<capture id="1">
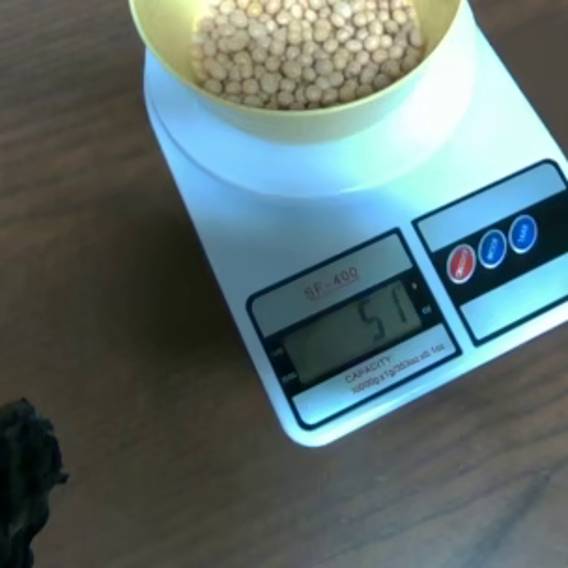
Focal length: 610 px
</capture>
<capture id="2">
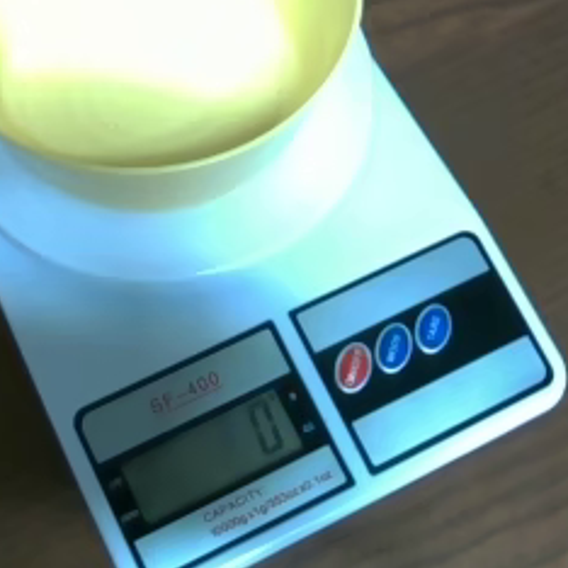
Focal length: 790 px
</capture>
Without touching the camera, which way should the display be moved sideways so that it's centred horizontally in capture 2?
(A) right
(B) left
(A)

